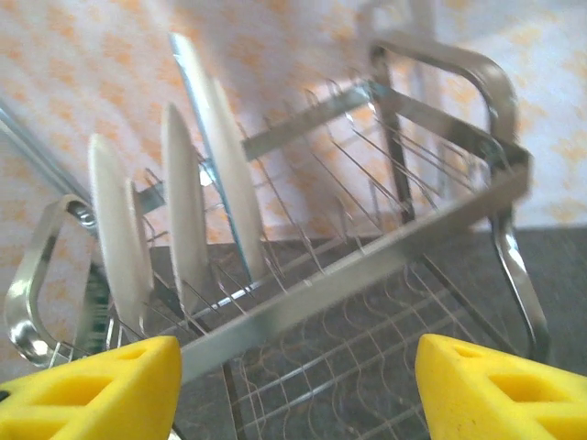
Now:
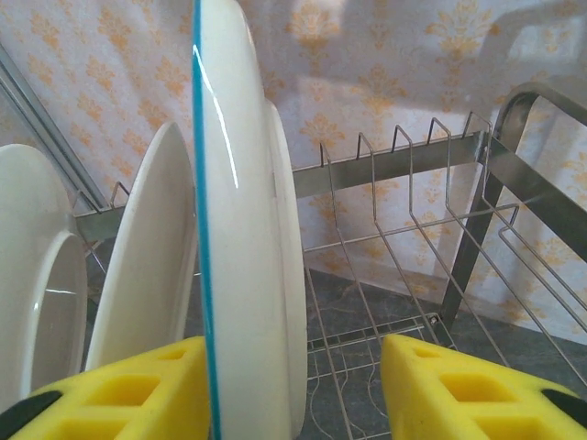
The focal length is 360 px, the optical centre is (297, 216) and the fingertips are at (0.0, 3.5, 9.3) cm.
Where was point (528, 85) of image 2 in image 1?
[375, 42]
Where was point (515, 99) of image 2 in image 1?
[373, 53]
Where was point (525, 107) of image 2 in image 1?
[380, 57]
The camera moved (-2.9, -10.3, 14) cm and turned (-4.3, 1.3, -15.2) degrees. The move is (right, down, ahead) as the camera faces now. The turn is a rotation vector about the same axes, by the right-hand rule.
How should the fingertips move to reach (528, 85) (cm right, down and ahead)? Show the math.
Same point in image 1: (375, 42)
Lens distortion: small
Without the rotation = (375, 42) rotated by (4.3, -1.3, 15.2) degrees = (417, 36)
Disparity in x = 417 - 528 = -111 px
Pixels from centre = 417 - 297 = 120 px
Depth = (focal length * move right - pixels from centre * move ahead) / disparity = (360 * (-2.9) - 120 * 14) / (-111) = (-1044 - 1680) / (-111) = -2724 / (-111) = 24.5 cm
Right of the camera: about 16.0 cm
Down from the camera: about -9.1 cm
Offset = (right, down, depth) - fingertips = (16.0, -9.1, 24.5) - (0.0, 3.5, 9.3) = (16.0, -12.6, 15.2) cm
Would closing now pinch that exact spot? no
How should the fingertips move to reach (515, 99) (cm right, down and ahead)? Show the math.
Same point in image 1: (373, 53)
Lens distortion: small
Without the rotation = (373, 53) rotated by (4.3, -1.3, 15.2) degrees = (412, 46)
Disparity in x = 412 - 515 = -103 px
Pixels from centre = 412 - 297 = 115 px
Depth = (focal length * move right - pixels from centre * move ahead) / disparity = (360 * (-2.9) - 115 * 14) / (-103) = (-1044 - 1610) / (-103) = -2654 / (-103) = 25.8 cm
Right of the camera: about 15.9 cm
Down from the camera: about -8.5 cm
Offset = (right, down, depth) - fingertips = (15.9, -8.5, 25.8) - (0.0, 3.5, 9.3) = (15.9, -12.0, 16.5) cm
Would closing now pinch that exact spot? no
